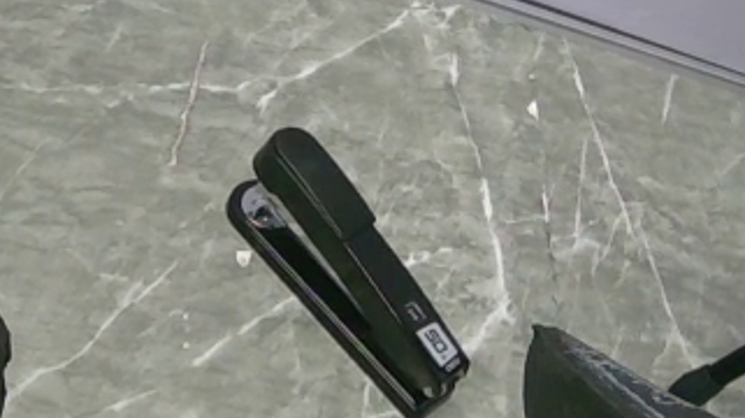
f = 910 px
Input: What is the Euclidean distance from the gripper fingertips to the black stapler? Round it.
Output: 0.29m
